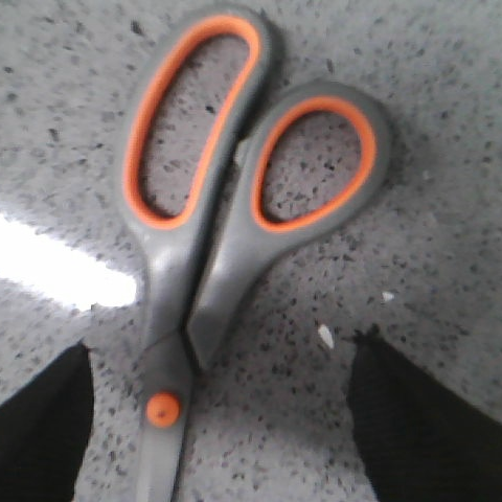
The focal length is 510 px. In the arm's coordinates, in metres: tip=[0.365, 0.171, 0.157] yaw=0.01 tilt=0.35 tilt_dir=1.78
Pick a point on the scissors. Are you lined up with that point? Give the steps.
Scissors: pixel (199, 281)
Spot straight below the gripper: (237, 338)
Error right in the picture: about -0.011 m
Error up in the picture: about 0.019 m
Picture right, in the arm's axes = (cos(yaw), sin(yaw)) = (cos(0.01), sin(0.01)) = (1.000, 0.010)
Picture up, in the arm's axes = (-sin(yaw), cos(yaw)) = (-0.010, 1.000)
Move = error right * picture right + error up * picture up = -0.011 * (1.000, 0.010) + 0.019 * (-0.010, 1.000) = (-0.011, 0.019) m
Target = tip + move = (0.365, 0.171) + (-0.011, 0.019) = (0.354, 0.190) m
Length of the move = sqrt((-0.011)^2 + 0.019^2) = 0.022 m
Lined up (within 0.02 m)? 0.022 >= 0.02, so no
